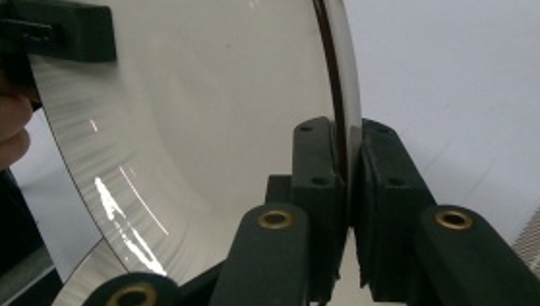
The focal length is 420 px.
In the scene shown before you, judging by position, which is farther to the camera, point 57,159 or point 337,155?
point 57,159

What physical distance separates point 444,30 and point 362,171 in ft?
0.95

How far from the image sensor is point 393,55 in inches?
13.06

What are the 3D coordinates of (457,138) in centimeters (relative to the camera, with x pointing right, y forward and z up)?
(11.4, 24.5, 0.9)

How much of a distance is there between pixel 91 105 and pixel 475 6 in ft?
1.01

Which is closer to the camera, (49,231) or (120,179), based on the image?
(120,179)

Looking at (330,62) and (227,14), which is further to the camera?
(227,14)

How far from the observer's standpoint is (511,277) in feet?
0.17

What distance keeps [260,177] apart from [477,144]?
15.3cm

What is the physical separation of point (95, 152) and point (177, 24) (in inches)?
2.95

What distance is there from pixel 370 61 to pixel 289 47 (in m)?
0.23

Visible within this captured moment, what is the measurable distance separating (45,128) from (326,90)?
417 millimetres

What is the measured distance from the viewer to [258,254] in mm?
62

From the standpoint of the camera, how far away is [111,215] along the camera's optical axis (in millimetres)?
200

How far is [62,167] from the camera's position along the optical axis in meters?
0.38

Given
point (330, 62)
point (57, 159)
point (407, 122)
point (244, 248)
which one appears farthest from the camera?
point (57, 159)

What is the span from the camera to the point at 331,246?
3.05 inches

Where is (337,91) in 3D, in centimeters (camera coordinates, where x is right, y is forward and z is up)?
(1.4, 8.7, 1.3)

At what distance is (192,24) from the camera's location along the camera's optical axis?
6.32 inches

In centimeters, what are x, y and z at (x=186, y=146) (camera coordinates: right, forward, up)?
(-3.4, 17.8, 0.3)

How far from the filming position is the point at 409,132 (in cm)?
26.4

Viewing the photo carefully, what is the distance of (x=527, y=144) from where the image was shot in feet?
0.73

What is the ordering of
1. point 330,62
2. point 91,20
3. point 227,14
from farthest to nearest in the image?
point 91,20
point 227,14
point 330,62
